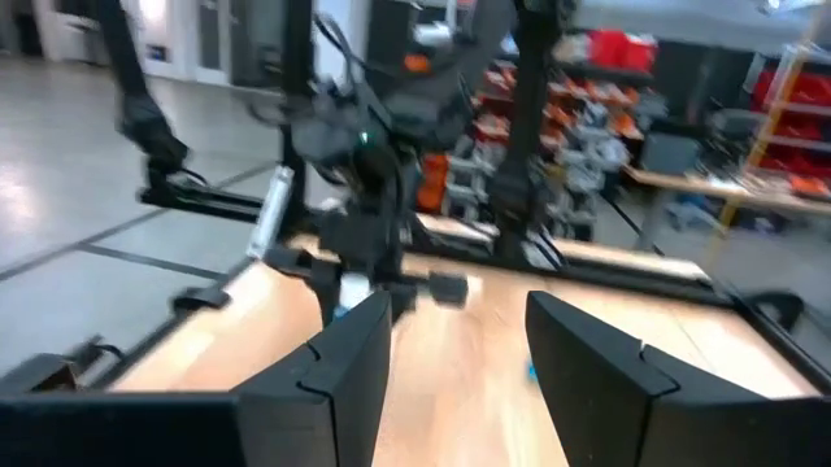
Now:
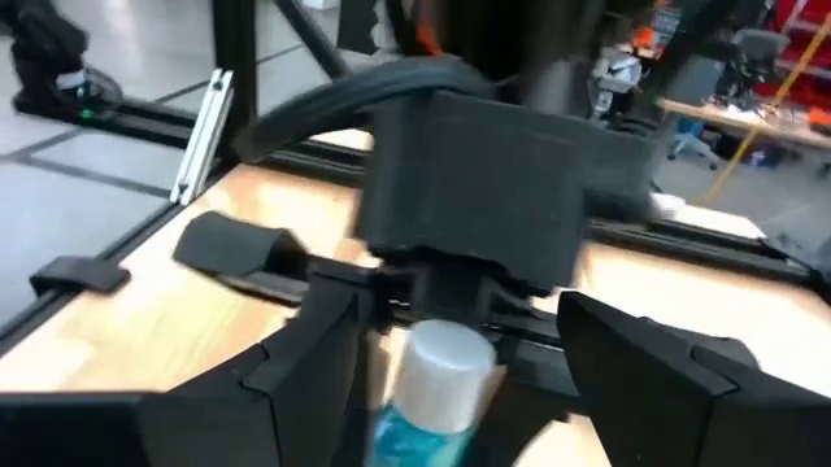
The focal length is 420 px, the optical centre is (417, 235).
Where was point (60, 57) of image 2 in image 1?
[171, 164]
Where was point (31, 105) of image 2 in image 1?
[150, 196]
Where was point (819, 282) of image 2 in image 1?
[740, 305]
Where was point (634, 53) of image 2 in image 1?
[619, 135]
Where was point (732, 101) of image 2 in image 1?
[714, 175]
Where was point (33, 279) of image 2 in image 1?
[172, 300]
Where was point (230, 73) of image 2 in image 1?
[289, 169]
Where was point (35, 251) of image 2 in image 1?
[93, 325]
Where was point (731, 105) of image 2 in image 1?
[713, 178]
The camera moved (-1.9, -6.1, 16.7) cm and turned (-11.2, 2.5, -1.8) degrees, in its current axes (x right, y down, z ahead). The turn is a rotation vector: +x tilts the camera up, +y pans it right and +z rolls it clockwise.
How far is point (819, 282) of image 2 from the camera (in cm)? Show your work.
Match in image 1: (740, 305)
Lens distortion: small
With the camera's turn undone = (740, 305) rotated by (11.2, -2.5, 1.8) degrees = (706, 231)
Shift in x = 706 − 819 = -113 px
Pixels from centre = 706 − 417 = 289 px
Depth = (focal length × move right − pixels from centre × move ahead) / shift = (420 × (-1.9) − 289 × 16.7) / (-113) = (-798 − 4826.3) / (-113) = -5624.3 / (-113) = 49.8 cm
